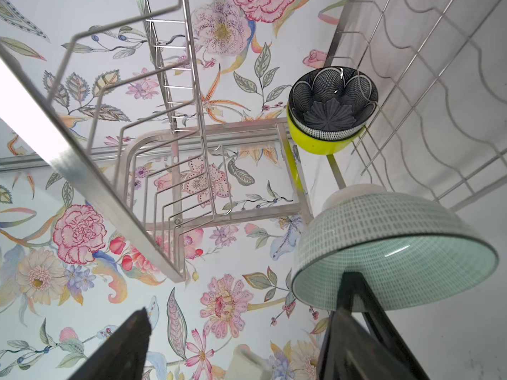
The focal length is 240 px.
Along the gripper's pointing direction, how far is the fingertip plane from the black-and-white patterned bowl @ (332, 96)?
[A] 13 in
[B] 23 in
A
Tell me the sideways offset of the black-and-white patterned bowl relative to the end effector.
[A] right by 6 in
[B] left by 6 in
A
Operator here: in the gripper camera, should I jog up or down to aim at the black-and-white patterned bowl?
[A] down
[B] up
B
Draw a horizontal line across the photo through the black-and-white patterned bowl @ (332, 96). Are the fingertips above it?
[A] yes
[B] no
B
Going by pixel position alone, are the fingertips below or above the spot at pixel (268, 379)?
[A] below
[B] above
B
